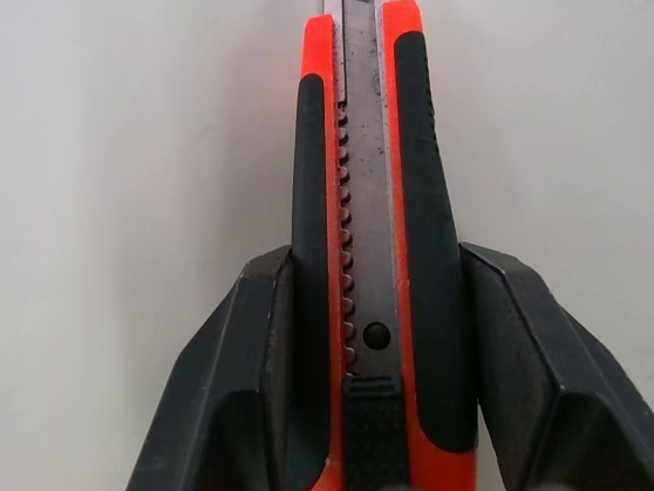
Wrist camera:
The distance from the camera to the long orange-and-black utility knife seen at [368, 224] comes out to 3.7 inches.
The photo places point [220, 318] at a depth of 2.8 inches.
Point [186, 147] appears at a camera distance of 4.4 inches.
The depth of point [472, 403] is 3.1 inches.
